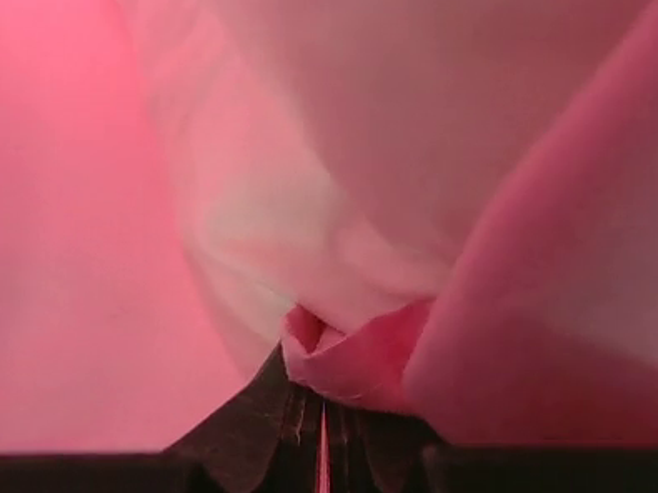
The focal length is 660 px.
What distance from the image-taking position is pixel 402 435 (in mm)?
83

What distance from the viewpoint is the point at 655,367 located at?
0.362ft

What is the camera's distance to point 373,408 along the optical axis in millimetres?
94

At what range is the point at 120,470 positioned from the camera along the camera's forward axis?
0.035m

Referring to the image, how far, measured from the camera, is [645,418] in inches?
4.51

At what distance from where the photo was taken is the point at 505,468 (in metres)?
0.032

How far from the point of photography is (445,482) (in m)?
0.038

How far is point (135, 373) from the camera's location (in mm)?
327
